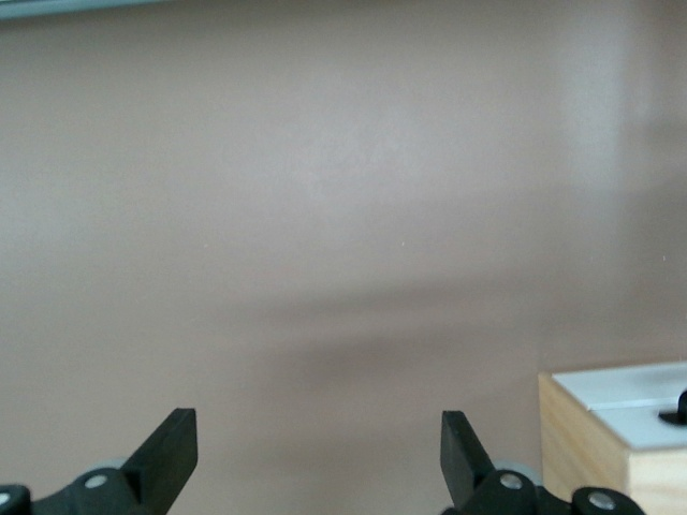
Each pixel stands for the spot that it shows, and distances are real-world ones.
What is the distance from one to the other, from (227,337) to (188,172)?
236 millimetres

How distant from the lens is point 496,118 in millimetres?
554

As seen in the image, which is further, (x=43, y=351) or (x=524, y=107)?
(x=43, y=351)

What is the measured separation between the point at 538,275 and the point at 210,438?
1.730ft

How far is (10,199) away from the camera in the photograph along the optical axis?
575 millimetres

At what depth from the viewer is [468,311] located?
1.930ft

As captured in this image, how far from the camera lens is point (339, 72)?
54.9 cm

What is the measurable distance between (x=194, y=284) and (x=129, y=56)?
318 millimetres

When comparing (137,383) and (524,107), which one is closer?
(524,107)

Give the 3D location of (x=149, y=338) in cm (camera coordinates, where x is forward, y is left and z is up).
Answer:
(59.2, 28.2, -10.9)

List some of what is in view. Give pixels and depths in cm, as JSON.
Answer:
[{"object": "box", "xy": [613, 441], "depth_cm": 42.6}]

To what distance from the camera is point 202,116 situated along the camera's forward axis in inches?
22.02

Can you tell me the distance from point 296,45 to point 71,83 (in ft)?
1.013

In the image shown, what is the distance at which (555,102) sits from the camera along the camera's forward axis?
1.799ft

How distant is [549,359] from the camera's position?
59.6 cm

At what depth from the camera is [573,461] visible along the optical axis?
517 mm

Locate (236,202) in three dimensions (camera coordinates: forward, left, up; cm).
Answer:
(57.1, 15.1, 8.2)
